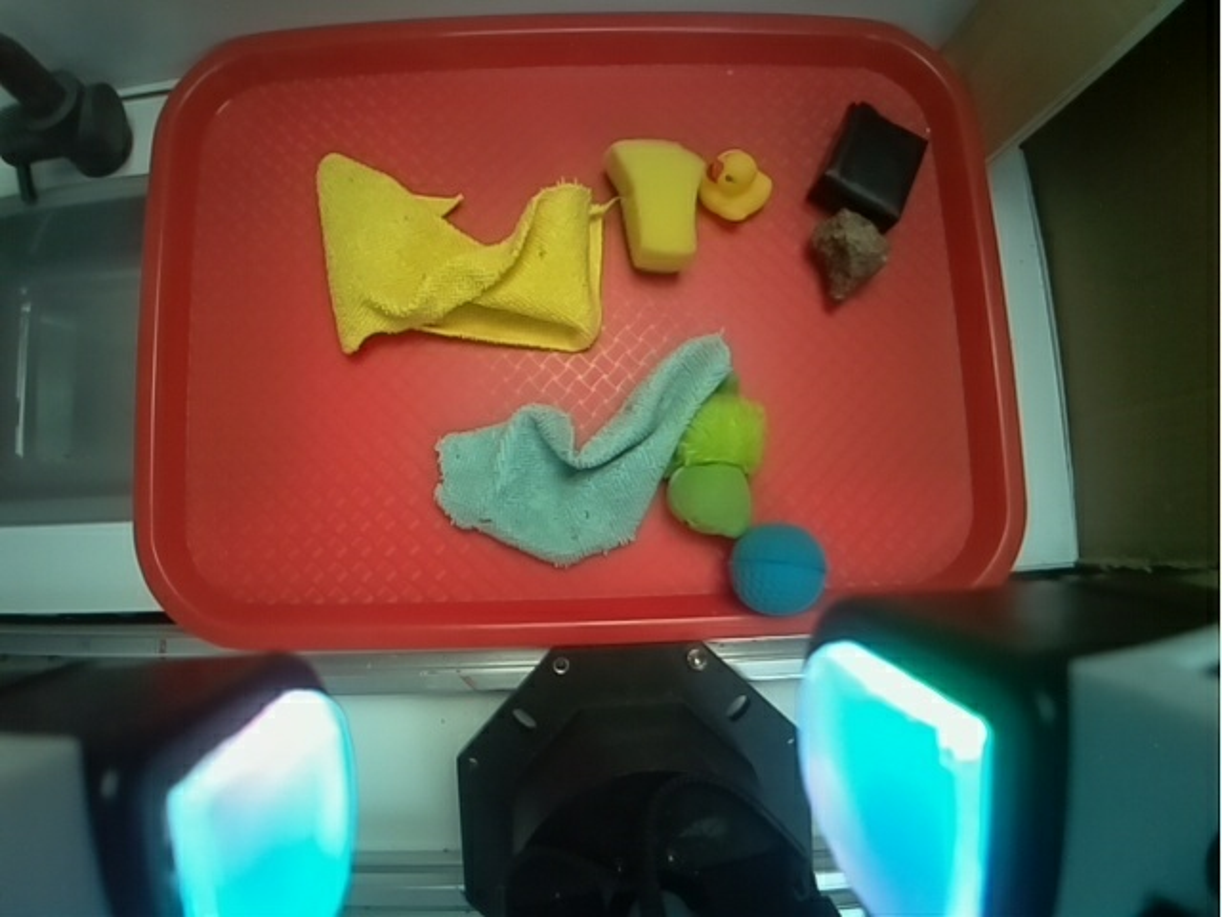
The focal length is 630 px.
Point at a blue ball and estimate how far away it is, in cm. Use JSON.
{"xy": [779, 570], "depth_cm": 26.0}
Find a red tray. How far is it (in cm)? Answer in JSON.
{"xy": [247, 553], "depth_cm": 28.0}
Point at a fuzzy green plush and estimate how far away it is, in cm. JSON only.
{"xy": [716, 474], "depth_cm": 26.2}
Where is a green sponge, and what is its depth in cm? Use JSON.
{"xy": [655, 199], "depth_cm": 27.1}
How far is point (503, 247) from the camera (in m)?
0.266
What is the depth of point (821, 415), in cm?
29.5
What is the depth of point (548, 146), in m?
0.303
